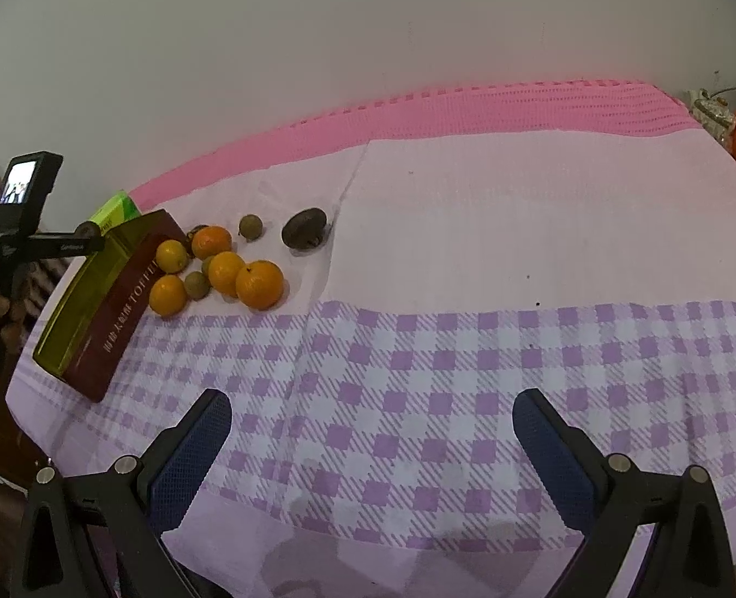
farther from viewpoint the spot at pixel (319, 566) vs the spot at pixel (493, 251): The spot at pixel (493, 251)
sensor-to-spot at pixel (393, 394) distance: 18.4 centimeters
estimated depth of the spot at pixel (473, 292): 21.0 centimeters
